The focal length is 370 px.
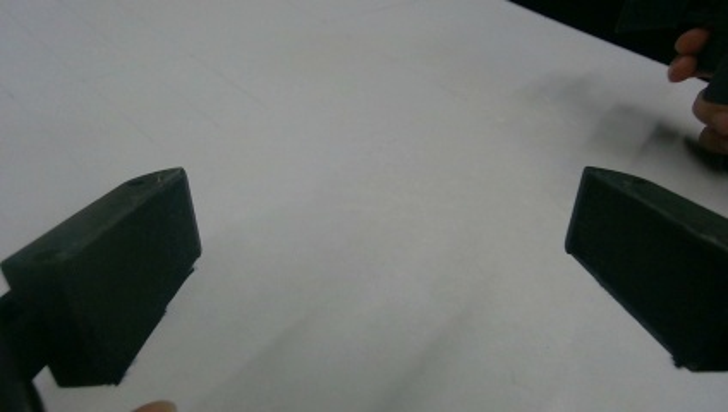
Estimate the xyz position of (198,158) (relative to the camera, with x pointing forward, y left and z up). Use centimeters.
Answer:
(16.9, 7.5, 2.2)

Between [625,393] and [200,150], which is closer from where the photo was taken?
[625,393]

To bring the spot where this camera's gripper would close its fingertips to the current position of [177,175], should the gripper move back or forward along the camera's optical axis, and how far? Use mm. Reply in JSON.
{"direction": "back", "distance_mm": 29}

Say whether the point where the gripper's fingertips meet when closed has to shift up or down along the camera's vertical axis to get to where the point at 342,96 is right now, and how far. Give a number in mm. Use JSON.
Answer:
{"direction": "up", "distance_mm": 63}

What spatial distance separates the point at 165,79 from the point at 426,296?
18.1 cm

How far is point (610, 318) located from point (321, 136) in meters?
0.157

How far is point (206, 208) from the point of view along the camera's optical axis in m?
0.151

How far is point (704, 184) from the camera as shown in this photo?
0.805ft

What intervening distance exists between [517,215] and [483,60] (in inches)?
7.32

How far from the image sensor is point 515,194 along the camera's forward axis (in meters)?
0.197

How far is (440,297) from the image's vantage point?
14.4cm

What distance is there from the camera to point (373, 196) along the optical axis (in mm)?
175

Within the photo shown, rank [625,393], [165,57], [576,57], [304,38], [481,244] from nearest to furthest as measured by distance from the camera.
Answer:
[625,393] → [481,244] → [165,57] → [304,38] → [576,57]

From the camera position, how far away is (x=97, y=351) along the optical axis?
0.054 meters

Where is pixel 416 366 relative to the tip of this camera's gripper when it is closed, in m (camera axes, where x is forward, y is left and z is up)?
(0.016, -0.013, -0.058)

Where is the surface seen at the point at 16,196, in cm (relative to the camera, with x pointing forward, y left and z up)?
(13.7, 12.9, 0.4)

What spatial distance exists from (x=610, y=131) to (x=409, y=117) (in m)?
0.161

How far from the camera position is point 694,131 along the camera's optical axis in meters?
0.304

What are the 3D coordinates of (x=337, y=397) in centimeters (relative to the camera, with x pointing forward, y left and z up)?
(11.2, 0.8, -5.8)

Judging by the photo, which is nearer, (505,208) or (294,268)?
(294,268)

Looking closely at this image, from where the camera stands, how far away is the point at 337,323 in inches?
5.05

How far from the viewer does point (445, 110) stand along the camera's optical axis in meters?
0.244

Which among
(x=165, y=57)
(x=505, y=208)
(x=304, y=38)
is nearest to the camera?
(x=505, y=208)

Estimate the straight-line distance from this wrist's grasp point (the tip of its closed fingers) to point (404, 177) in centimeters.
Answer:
8.4

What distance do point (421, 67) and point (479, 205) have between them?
0.143 meters

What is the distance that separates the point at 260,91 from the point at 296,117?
31mm

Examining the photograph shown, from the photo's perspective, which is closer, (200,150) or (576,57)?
(200,150)
